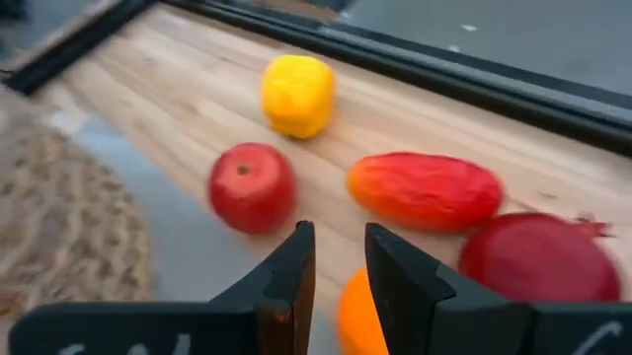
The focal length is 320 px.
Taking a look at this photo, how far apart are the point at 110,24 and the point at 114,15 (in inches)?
1.27

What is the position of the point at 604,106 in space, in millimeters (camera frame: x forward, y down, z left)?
(287, -66, -263)

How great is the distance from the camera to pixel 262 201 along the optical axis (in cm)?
25.5

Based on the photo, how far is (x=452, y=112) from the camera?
331mm

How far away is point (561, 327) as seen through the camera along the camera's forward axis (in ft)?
0.118

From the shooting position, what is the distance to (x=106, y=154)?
0.412 metres

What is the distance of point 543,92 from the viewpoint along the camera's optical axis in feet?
0.998

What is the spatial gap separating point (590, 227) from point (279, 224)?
0.248 m

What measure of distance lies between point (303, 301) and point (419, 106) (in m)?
0.314

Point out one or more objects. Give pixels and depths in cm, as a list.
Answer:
- yellow pepper (298,94): 30.8 cm
- orange-red pepper (425,190): 23.3 cm
- red apple (250,185): 25.4 cm
- dark red fruit (537,258): 18.4 cm

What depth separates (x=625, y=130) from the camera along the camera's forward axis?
0.268 metres

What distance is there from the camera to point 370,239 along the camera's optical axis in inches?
3.85

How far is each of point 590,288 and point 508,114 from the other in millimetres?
191

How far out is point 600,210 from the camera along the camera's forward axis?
24.9 cm

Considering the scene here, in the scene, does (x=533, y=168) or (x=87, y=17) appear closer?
(x=533, y=168)

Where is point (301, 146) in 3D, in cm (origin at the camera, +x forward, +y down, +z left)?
(34.9, -3.7, 1.3)

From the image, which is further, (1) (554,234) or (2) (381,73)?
(2) (381,73)

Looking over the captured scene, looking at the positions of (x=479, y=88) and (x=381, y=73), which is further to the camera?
(x=381, y=73)
